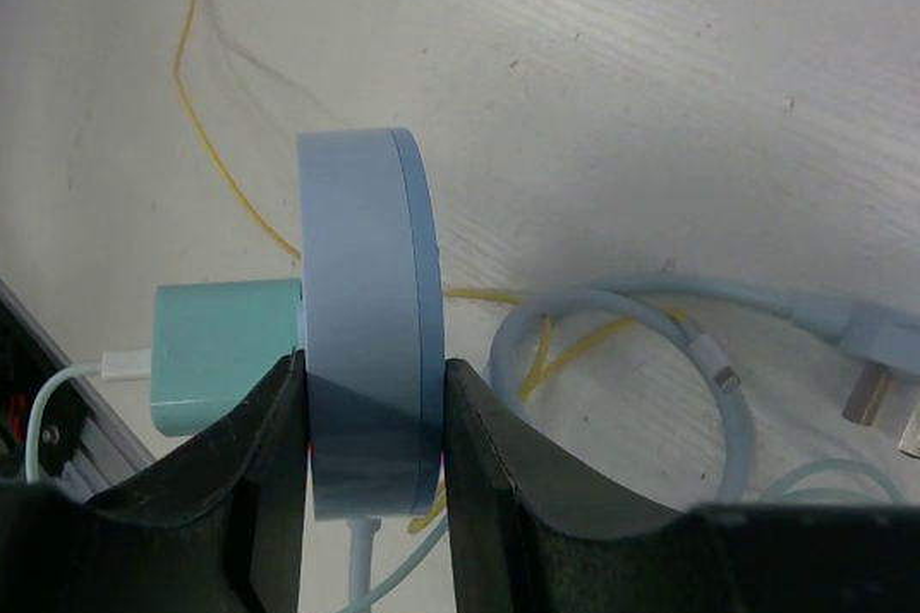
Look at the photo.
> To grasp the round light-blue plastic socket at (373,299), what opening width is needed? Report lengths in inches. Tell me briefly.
The breadth of the round light-blue plastic socket at (373,299) is about 1.0 in.
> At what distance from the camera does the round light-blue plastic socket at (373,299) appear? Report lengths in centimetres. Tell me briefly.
The distance from the camera to the round light-blue plastic socket at (373,299) is 12.9 cm.
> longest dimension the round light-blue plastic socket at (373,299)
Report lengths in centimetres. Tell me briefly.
The longest measurement of the round light-blue plastic socket at (373,299) is around 8.2 cm.
